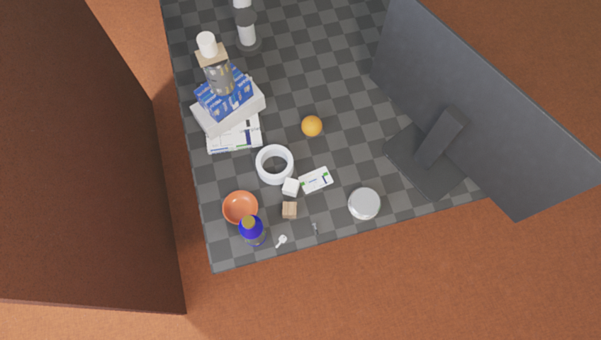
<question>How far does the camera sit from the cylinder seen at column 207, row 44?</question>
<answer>~86.0 cm</answer>
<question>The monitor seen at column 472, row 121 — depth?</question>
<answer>~86.4 cm</answer>
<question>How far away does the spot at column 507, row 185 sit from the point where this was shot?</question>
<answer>~89.7 cm</answer>
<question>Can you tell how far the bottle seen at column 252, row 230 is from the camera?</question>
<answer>~92.4 cm</answer>
